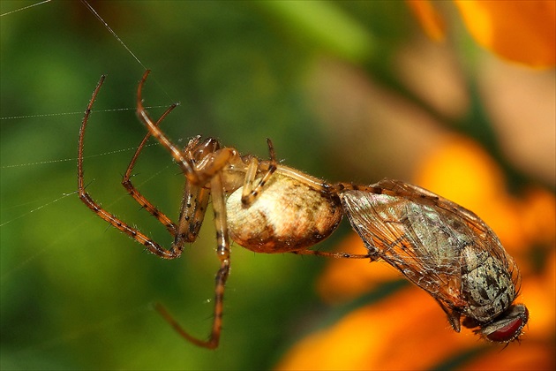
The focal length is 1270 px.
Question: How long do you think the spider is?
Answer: About 1.8 centimeters.

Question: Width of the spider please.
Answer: About 1.2 centimeters.

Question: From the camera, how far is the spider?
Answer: It's 7.3 centimeters away.

